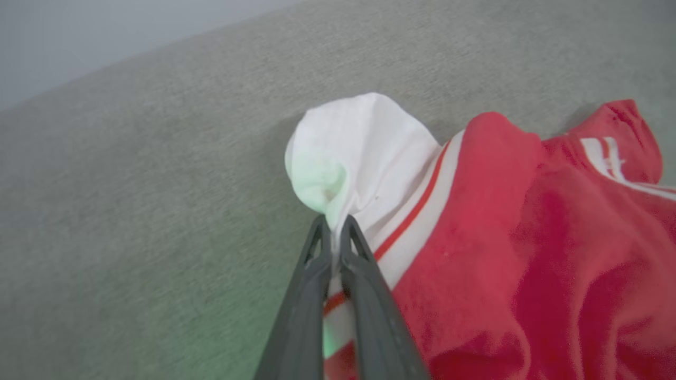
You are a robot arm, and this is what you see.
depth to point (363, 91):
174 mm
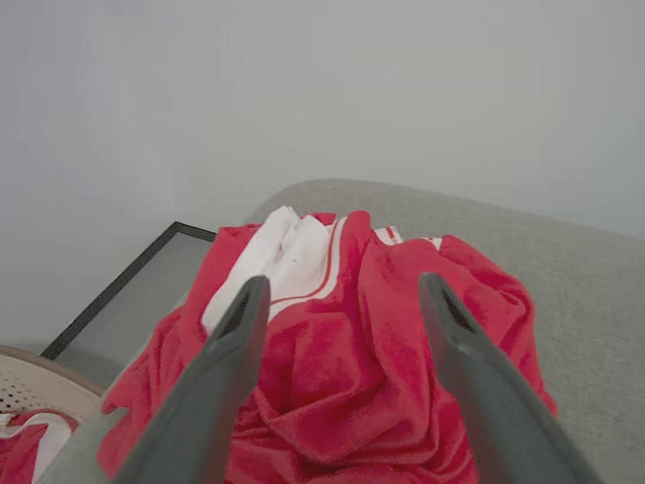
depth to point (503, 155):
416 mm
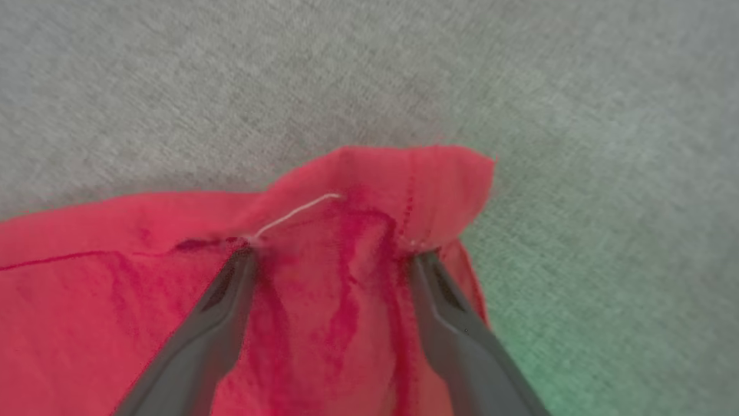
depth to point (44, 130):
104 mm
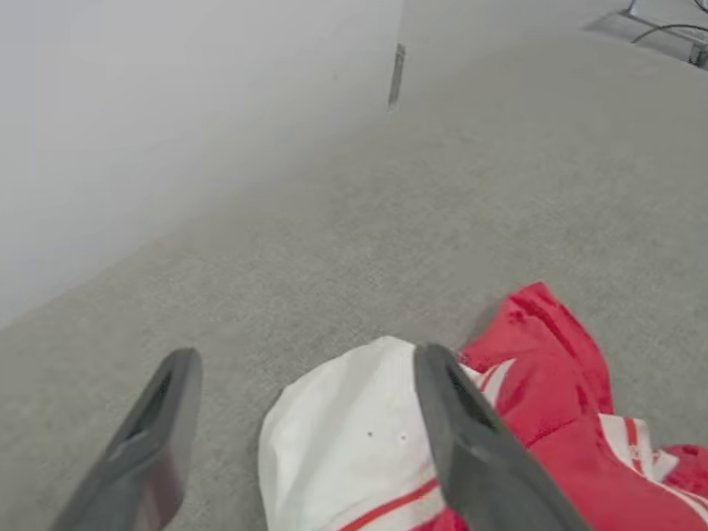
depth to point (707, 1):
1408 mm
